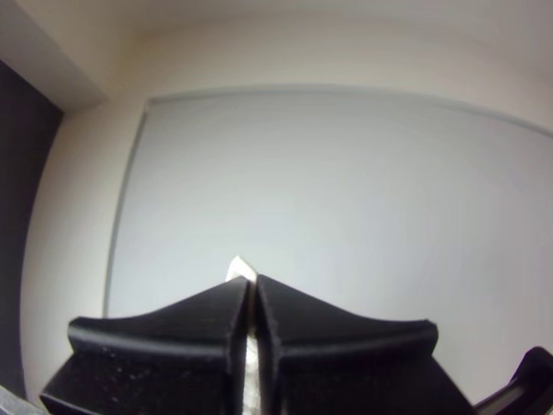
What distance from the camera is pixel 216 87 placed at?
0.702 metres

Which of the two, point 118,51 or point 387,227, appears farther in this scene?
point 118,51

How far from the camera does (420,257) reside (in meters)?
0.536

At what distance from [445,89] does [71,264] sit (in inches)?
49.66

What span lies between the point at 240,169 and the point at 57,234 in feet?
2.186

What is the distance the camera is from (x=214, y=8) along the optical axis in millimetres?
757

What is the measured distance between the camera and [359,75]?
0.661 m

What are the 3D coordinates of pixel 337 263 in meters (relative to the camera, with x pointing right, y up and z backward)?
(0.132, -0.118, -0.547)

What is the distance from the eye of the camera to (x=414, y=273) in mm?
529

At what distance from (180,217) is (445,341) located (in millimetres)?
725

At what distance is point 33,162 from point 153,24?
76.9cm

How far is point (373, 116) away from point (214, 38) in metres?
0.606

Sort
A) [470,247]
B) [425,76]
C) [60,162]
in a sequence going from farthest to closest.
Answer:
1. [60,162]
2. [425,76]
3. [470,247]

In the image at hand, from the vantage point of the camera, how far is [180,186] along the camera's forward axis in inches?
25.01

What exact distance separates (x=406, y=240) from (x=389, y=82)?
43.7 cm

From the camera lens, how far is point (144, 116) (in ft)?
2.375

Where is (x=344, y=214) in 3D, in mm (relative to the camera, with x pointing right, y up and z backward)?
(150, -14, -572)

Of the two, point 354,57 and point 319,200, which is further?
point 354,57

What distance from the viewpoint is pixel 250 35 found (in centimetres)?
75.6

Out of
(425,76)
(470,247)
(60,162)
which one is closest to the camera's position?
(470,247)

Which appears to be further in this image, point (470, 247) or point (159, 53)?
point (159, 53)

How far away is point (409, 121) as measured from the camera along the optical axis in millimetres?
615

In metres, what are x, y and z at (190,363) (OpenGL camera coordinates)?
(-0.014, -0.026, -0.037)
